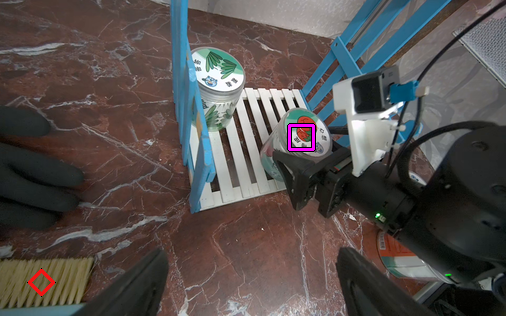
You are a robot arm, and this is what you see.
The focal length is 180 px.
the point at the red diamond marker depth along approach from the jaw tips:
1.7 inches.
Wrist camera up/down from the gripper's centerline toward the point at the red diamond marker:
Down.
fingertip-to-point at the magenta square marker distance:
7.1 inches.
